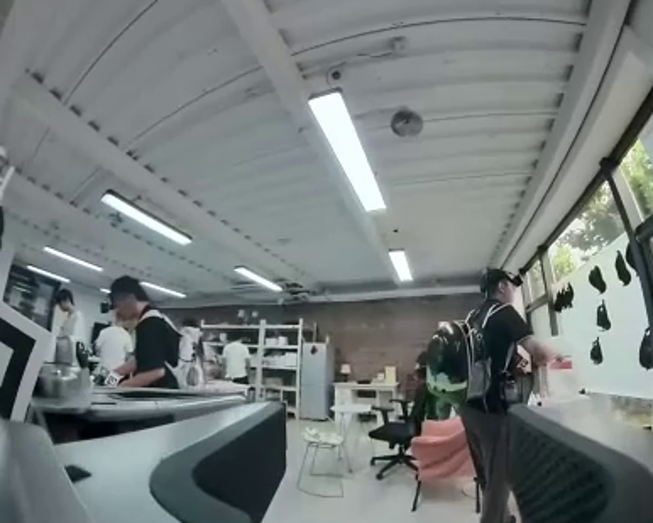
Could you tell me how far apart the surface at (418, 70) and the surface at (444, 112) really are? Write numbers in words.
forty centimetres

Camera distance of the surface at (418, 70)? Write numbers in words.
one hundred thirty-eight centimetres

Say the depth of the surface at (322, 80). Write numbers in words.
one hundred fifty-seven centimetres

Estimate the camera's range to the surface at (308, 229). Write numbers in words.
three hundred forty-nine centimetres

